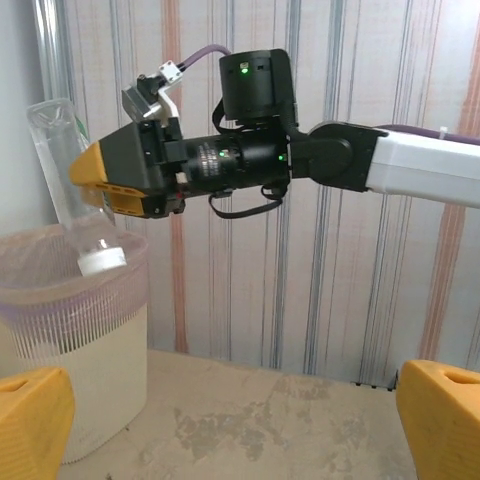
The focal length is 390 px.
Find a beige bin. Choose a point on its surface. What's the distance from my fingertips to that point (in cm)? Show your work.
Where the fingertips would meet: pixel (231, 379), depth ≈ 9.4 cm
Beige bin: pixel (37, 314), depth ≈ 47.6 cm
Forward = object depth - fingertip depth = 47.6 - 9.4 = 38.2 cm
Right of the fingertips ≈ -23.5 cm
Down from the fingertips ≈ 6.0 cm
Straight-line distance = sqrt(forward^2 + right^2 + down^2) = sqrt(38.2^2 + (-23.5)^2 + 6.0^2) = 45.2 cm
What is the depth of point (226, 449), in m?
0.607
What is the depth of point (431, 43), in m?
0.619
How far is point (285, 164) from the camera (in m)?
0.378
